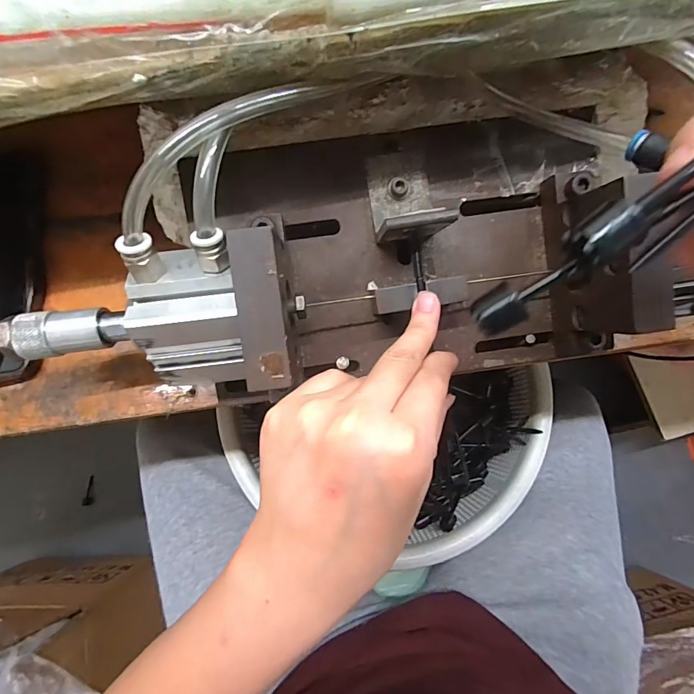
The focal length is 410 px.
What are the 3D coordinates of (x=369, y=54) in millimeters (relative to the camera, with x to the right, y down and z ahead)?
(9, -120, 168)

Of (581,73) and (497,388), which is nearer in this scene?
(581,73)

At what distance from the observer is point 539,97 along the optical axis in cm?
25.5

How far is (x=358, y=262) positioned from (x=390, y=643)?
297mm

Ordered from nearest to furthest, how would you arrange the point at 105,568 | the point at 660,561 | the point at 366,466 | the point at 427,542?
the point at 366,466
the point at 427,542
the point at 105,568
the point at 660,561

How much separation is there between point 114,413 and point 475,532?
1.163ft

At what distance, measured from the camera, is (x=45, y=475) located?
2.999 ft

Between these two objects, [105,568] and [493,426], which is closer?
[493,426]

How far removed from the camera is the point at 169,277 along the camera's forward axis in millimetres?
191

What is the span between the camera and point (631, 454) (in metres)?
0.985

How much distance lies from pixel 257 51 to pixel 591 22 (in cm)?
13.8

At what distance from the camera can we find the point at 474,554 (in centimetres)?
40.9

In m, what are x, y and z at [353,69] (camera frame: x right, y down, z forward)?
(0.003, -0.118, 0.175)

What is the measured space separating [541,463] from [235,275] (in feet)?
1.291

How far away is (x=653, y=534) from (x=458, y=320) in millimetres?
1082

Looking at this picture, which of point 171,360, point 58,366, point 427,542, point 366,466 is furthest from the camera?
point 427,542

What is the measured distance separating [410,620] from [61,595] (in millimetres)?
633

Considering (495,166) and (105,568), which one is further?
(105,568)

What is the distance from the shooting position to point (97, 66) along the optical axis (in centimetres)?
15.9

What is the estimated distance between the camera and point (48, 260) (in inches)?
11.33

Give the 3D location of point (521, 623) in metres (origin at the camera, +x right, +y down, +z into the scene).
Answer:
(0.146, 0.230, 0.345)

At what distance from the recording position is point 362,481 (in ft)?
0.478

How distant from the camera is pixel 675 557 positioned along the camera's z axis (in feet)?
3.131
